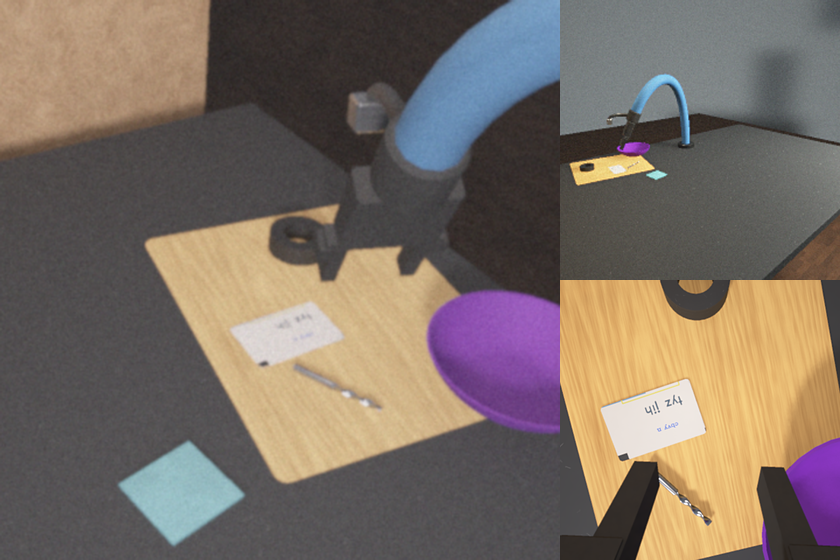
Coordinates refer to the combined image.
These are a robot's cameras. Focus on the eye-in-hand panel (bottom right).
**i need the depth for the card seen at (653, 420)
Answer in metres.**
0.190 metres

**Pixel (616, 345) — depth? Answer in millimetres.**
187 millimetres

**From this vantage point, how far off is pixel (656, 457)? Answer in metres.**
0.192 metres

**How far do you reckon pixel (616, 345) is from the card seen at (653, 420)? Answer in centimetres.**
7.6 centimetres

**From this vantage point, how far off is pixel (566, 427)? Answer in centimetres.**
19.4 centimetres

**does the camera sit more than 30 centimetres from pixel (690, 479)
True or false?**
false

